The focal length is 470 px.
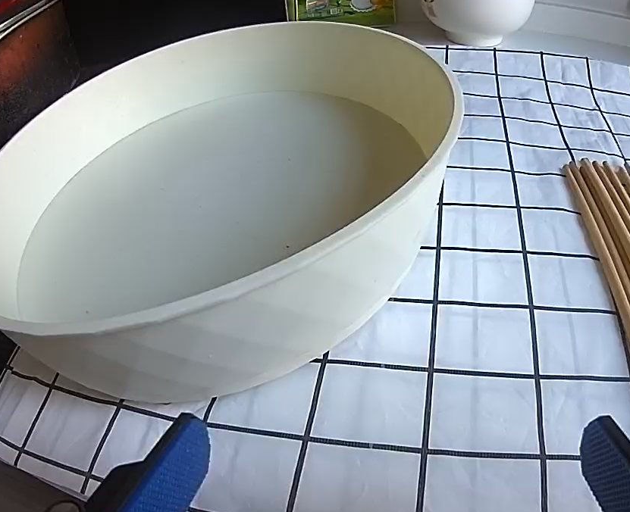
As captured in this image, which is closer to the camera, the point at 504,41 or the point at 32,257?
the point at 32,257

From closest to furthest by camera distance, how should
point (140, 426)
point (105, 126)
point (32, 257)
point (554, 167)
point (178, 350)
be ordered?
point (178, 350) → point (140, 426) → point (32, 257) → point (554, 167) → point (105, 126)

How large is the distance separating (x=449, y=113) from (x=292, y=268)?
0.120 meters

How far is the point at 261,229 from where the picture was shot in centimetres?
23.7

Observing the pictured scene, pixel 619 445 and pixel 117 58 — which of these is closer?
pixel 619 445

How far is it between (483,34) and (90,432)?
50.7cm

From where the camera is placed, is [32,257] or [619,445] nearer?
[619,445]

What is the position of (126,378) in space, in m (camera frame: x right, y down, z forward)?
(-0.072, 0.044, 0.161)

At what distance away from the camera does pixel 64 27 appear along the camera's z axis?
1.162 ft

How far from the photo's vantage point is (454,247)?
24.3 centimetres

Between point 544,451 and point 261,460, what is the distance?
0.373ft

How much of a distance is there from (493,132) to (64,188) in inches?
12.76

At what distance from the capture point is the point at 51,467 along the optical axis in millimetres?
175

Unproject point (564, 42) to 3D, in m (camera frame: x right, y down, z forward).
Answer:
(0.300, -0.278, 0.479)

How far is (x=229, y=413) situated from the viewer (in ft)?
0.625

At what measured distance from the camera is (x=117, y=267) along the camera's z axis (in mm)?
235

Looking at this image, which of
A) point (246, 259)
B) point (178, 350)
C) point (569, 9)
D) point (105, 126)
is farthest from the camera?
point (569, 9)

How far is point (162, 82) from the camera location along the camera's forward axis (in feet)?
1.129

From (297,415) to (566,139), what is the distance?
28.4cm

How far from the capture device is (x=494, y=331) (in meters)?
0.200

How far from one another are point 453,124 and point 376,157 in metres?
0.091

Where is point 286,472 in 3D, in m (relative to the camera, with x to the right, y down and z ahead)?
(-0.014, 0.084, 0.167)

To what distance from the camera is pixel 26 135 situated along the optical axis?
10.82 inches
